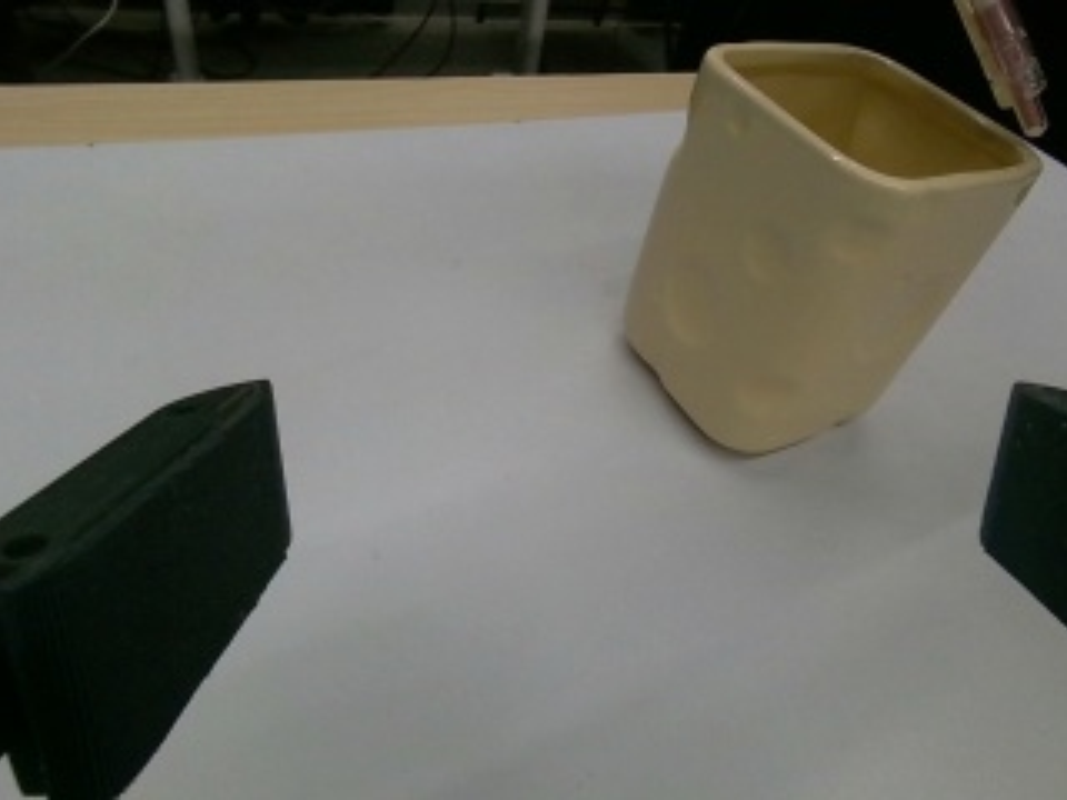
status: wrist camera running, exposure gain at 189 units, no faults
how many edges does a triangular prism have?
9 edges
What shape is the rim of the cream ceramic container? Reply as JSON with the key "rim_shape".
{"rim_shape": "rounded square"}
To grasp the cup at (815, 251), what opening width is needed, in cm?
10.0 centimetres
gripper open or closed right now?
The gripper is open.
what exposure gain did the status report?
189 units
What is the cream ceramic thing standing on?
It's standing on a white tabletop surface.
